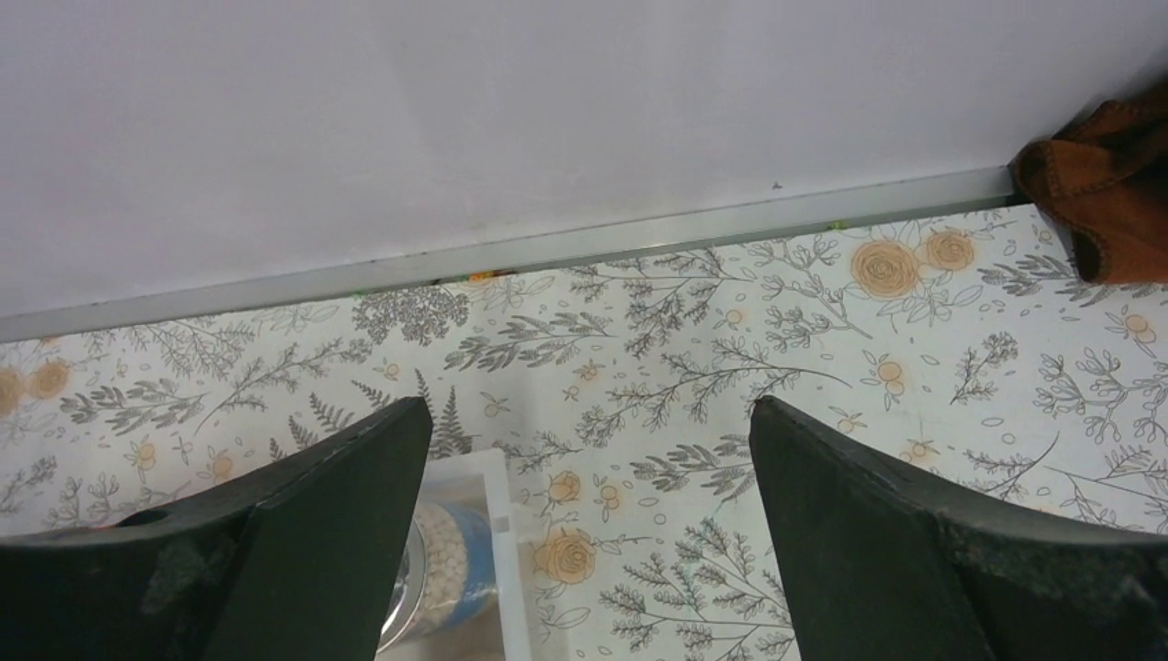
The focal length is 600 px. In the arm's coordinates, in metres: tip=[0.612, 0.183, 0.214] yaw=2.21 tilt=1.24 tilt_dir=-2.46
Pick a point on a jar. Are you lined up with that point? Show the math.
Jar: pixel (444, 585)
Spot straight below the gripper: (638, 495)
Error right in the image ≈ -0.071 m
Error up in the image ≈ -0.045 m
Image right, in the arm's axes = (cos(yaw), sin(yaw)) = (cos(2.21), sin(2.21)) = (-0.597, 0.803)
Image up, in the arm's axes = (-sin(yaw), cos(yaw)) = (-0.803, -0.597)
Move = error right * image right + error up * image up = -0.071 * (-0.597, 0.803) + (-0.045) * (-0.803, -0.597) = (0.079, -0.030) m
Goal = tip + move = (0.612, 0.183) + (0.079, -0.030) = (0.691, 0.153) m
Length of the move = sqrt(0.079^2 + (-0.030)^2) = 0.085 m
Lined up (within 0.02 m)? 0.085 >= 0.02, so no
